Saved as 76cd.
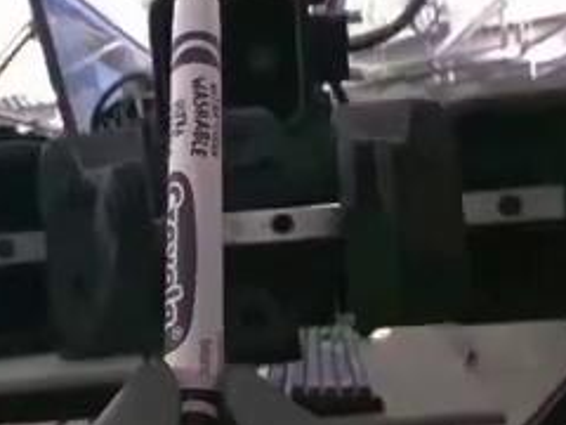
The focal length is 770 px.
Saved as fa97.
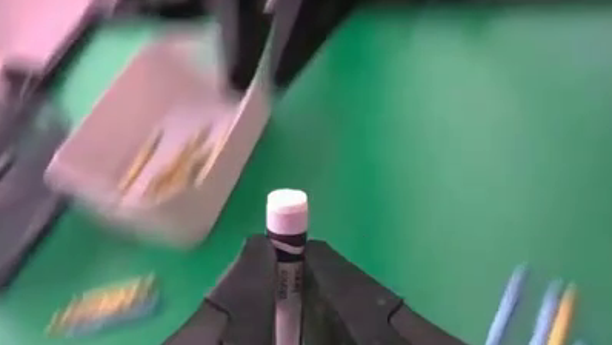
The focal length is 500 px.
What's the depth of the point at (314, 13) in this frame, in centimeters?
22.3 centimetres
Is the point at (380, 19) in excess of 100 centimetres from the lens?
no
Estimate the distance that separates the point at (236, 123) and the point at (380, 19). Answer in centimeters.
25.4 centimetres
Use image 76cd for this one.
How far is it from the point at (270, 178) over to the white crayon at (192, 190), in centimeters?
11.1 centimetres
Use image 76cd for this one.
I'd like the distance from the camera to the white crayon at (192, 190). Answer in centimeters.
12.1 centimetres
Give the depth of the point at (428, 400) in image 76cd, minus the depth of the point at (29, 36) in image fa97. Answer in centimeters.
-151.2 centimetres
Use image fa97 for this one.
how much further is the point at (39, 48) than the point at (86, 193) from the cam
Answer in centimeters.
198.1 centimetres
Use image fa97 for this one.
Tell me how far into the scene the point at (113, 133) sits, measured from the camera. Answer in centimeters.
46.7 centimetres
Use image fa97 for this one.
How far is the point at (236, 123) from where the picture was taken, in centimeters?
42.7 centimetres
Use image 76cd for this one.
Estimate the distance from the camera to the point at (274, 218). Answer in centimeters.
22.2 centimetres
